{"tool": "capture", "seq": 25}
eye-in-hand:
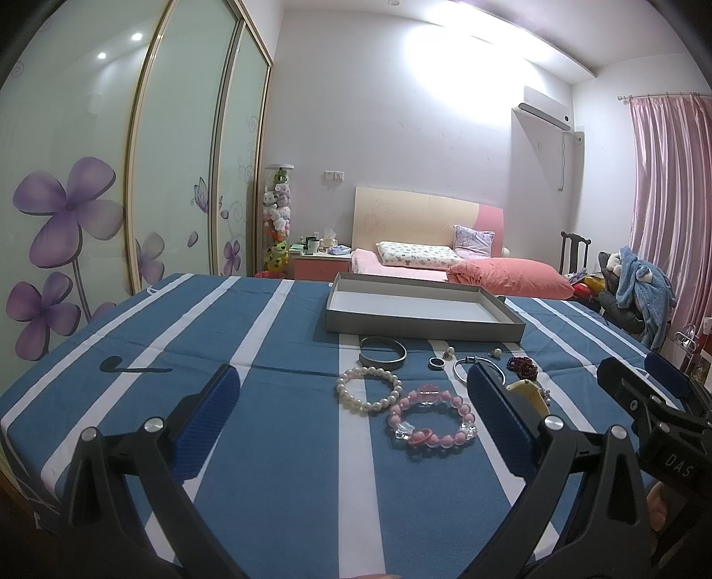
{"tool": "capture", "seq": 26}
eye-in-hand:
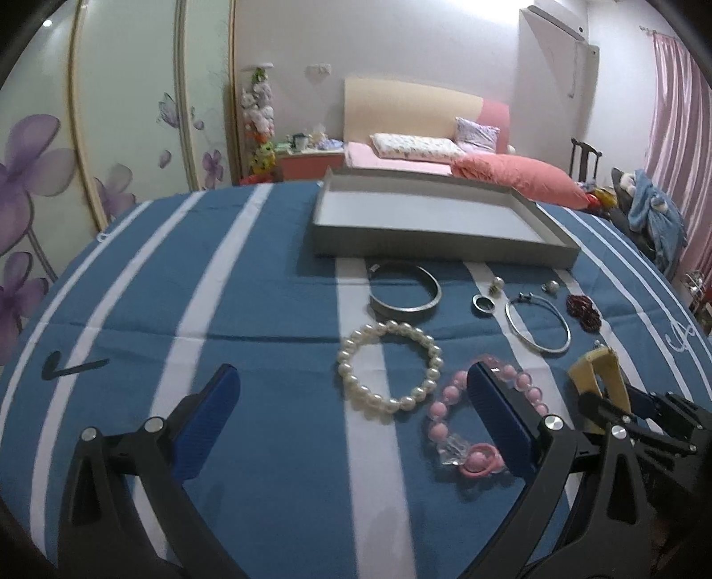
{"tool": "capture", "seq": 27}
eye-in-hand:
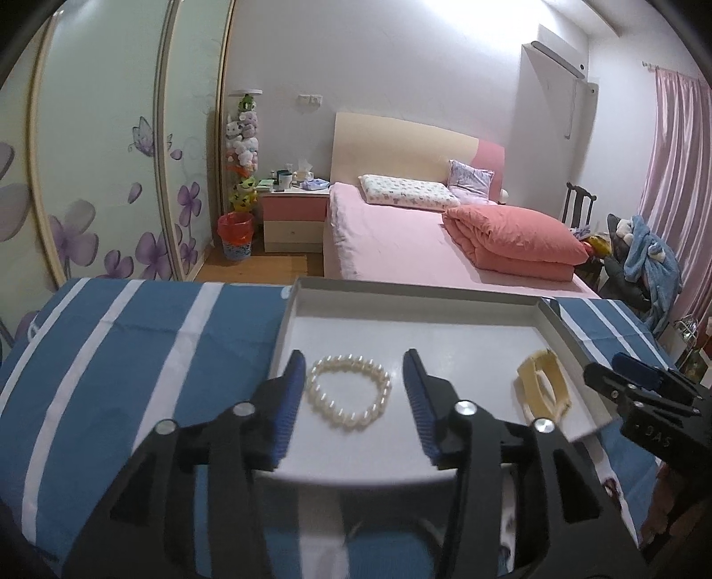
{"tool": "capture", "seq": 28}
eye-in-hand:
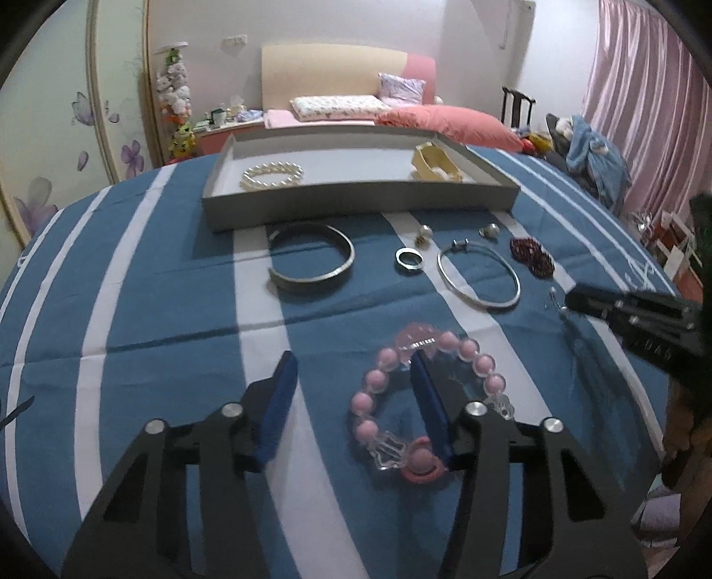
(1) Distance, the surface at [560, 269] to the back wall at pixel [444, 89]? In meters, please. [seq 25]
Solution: roughly 2.12 meters
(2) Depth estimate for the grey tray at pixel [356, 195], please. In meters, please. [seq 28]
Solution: The grey tray at pixel [356, 195] sits about 0.22 meters away.
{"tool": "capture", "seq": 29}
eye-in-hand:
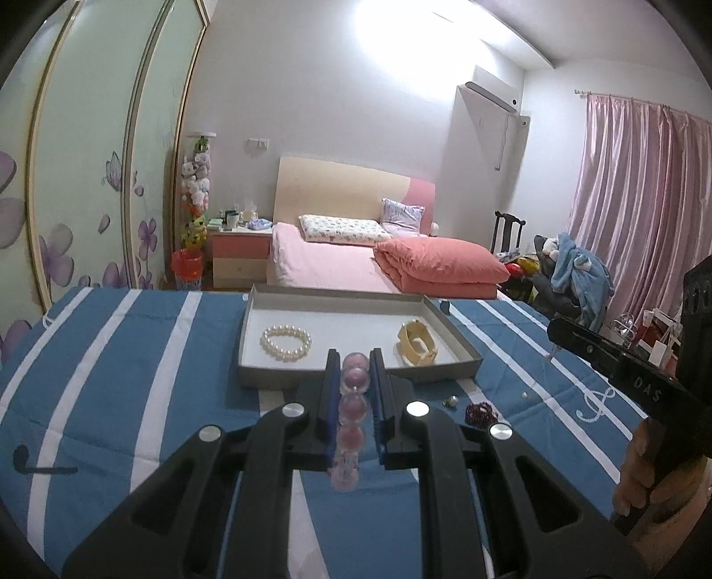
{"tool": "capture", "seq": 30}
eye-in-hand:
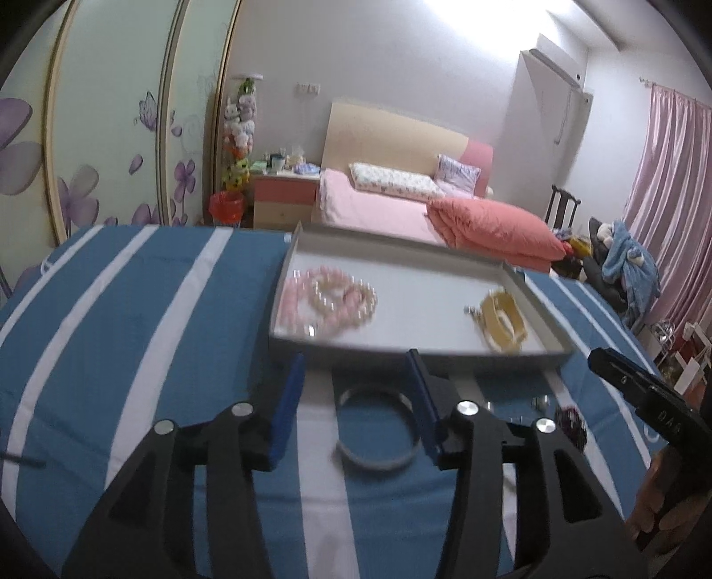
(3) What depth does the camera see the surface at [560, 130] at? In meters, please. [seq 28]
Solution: It's about 1.36 meters away.
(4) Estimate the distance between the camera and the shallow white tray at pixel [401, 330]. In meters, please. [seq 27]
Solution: The camera is 0.29 meters from the shallow white tray at pixel [401, 330].
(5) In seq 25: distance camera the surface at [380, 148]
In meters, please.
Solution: About 2.21 meters from the camera.
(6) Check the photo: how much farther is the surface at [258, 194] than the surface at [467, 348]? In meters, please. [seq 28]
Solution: 0.05 meters, approximately.
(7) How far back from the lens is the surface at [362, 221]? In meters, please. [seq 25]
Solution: The depth is 2.34 meters.
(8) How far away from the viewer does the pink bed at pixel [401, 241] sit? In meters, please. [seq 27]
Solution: Roughly 1.26 meters from the viewpoint.
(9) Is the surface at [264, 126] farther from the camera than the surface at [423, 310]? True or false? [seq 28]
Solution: true
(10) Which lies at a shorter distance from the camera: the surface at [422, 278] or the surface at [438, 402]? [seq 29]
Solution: Going with the surface at [438, 402].
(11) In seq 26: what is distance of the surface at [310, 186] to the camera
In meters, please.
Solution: It's about 0.42 meters away.
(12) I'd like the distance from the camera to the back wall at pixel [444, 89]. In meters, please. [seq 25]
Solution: I'd say 2.03 meters.
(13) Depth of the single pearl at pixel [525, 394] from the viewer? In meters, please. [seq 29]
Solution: The single pearl at pixel [525, 394] sits about 0.34 meters away.
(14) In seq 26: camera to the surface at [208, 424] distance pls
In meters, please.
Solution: Looks like 0.08 meters.
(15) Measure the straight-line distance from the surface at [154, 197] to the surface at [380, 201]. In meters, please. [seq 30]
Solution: Estimated: 1.32 meters.
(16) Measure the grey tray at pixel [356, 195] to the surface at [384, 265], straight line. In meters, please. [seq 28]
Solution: About 0.07 meters.
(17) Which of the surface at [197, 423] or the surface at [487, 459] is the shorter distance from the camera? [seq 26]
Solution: The surface at [197, 423], I think.
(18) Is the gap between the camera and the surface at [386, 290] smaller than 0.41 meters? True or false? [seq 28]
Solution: true
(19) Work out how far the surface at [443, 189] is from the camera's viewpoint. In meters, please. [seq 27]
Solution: 1.88 meters.
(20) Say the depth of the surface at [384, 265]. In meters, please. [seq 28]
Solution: I'd say 0.20 meters.
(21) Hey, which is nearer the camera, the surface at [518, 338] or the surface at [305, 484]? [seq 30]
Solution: The surface at [305, 484].
